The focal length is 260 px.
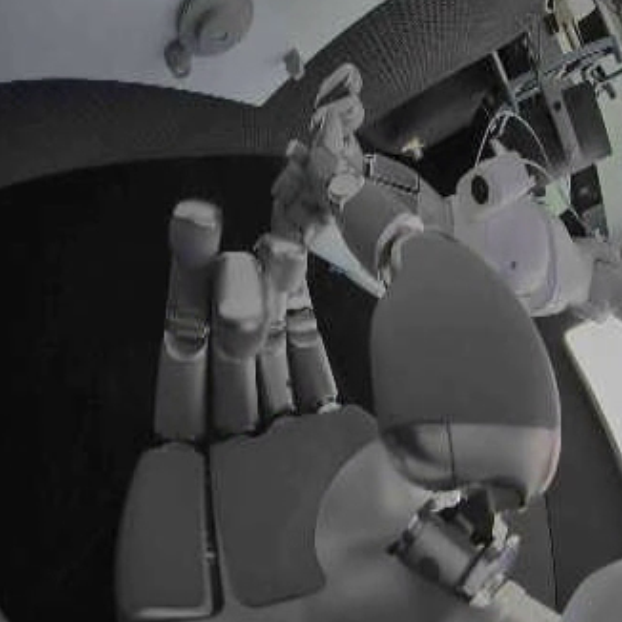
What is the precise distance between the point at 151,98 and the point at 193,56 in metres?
0.057

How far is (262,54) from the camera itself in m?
0.206

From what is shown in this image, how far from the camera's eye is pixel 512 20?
0.246m

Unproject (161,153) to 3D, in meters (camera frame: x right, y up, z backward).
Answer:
(-0.205, 0.158, -0.284)

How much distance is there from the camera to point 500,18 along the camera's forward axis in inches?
9.41

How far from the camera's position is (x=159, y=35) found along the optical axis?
12.7 cm

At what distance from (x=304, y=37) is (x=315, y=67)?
0.072 meters

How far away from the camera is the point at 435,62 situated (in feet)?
1.198

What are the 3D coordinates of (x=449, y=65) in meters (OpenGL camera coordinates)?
(0.300, 0.427, -0.400)

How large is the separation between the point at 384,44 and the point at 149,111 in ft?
1.030

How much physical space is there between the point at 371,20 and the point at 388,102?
0.332 meters

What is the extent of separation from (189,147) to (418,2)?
346 millimetres

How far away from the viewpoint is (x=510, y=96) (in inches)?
26.88

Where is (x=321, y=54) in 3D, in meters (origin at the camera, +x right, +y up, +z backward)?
(0.007, 0.250, -0.249)

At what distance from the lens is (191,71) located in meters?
0.182

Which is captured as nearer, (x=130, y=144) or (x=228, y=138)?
(x=130, y=144)

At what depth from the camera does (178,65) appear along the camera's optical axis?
0.148 m

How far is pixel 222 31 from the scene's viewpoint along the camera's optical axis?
137mm

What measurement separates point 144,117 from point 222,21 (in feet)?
0.435

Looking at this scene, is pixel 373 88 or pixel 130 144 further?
pixel 373 88
